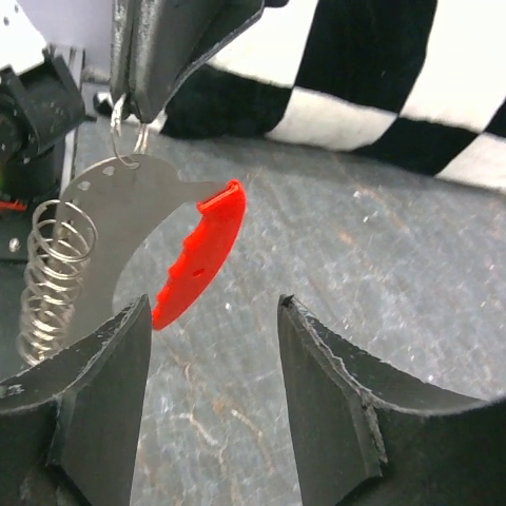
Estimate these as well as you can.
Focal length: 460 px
The distance separating the grey coil from the fingertips is 2.4 in.
